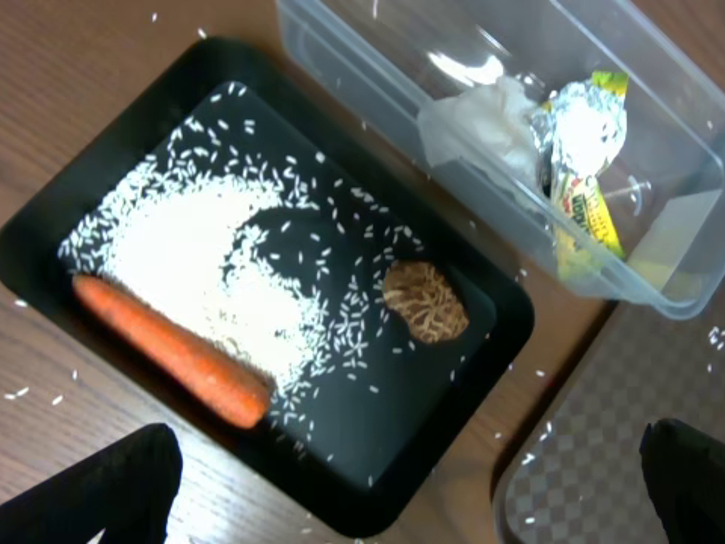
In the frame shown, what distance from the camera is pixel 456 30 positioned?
353 millimetres

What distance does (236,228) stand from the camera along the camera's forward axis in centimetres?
32.7

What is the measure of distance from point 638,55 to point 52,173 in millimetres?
370

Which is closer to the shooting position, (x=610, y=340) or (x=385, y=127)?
(x=385, y=127)

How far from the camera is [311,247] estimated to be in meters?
0.332

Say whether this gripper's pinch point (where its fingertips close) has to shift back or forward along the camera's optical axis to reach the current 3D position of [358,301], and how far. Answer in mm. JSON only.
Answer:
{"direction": "forward", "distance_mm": 239}

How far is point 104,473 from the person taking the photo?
0.077m

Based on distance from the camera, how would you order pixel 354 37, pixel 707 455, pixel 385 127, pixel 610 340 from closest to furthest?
pixel 707 455 → pixel 354 37 → pixel 385 127 → pixel 610 340

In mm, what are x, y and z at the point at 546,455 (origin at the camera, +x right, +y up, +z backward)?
(133, -134, -344)

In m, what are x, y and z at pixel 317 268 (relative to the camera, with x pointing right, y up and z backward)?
(-0.029, 0.002, -0.332)

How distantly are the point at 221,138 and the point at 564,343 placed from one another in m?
0.280

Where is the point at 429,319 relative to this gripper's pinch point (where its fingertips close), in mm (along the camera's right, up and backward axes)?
(35, 3, -222)

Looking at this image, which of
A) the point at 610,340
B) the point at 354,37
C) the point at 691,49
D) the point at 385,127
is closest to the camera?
the point at 354,37

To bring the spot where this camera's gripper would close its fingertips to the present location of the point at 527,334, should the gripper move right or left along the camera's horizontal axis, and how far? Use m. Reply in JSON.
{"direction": "right", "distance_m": 0.098}

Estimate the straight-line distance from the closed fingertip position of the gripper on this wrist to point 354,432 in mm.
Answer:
246

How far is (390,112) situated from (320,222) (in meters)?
0.085

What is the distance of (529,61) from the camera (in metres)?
0.356

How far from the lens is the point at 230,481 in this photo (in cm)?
31.8

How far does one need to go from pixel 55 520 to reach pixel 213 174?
28.2 centimetres

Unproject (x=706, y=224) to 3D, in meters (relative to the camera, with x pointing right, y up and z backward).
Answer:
(0.225, 0.031, -0.298)

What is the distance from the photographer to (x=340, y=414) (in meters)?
0.329

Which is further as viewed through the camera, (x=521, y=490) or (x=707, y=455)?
(x=521, y=490)

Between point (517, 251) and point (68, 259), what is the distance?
29.4 cm

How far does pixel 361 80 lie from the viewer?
0.289m

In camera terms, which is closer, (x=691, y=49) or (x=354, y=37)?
(x=354, y=37)

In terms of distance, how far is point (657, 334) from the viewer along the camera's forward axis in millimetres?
360

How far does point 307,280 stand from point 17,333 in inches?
6.81
